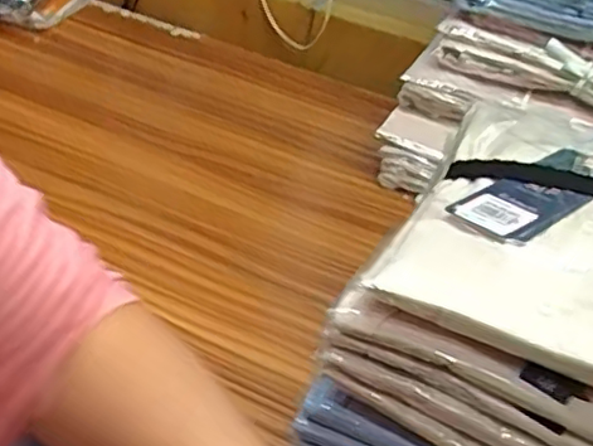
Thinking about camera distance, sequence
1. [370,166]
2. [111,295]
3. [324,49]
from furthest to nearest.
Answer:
[324,49] → [370,166] → [111,295]

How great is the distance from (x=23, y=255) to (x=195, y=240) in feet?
1.399

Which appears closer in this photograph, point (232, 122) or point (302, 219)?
point (302, 219)

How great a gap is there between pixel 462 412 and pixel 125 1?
882mm

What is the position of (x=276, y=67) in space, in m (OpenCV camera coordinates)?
(-0.029, -0.206, 1.001)

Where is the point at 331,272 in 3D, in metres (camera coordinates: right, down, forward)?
(0.032, 0.047, 0.685)

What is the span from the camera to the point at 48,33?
38.97 inches

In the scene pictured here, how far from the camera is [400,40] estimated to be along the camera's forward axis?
0.953 metres

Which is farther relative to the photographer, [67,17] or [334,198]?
[67,17]

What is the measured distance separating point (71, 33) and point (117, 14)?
0.087m

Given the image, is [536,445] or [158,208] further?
[158,208]

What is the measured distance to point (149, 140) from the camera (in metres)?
0.835

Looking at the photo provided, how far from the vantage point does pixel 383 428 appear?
0.417 m

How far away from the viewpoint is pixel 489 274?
37.7cm

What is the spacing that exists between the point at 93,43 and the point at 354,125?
1.250 ft

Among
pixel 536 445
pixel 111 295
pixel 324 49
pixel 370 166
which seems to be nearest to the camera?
pixel 111 295

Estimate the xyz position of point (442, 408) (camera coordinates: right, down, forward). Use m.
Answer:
(0.076, 0.098, 0.387)

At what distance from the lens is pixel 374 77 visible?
0.960 meters

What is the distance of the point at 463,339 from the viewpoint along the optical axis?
0.365 meters

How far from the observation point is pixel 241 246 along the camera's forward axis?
0.701 meters

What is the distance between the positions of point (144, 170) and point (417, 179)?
29.0cm

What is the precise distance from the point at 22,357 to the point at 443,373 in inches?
8.14

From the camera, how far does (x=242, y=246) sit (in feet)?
2.299
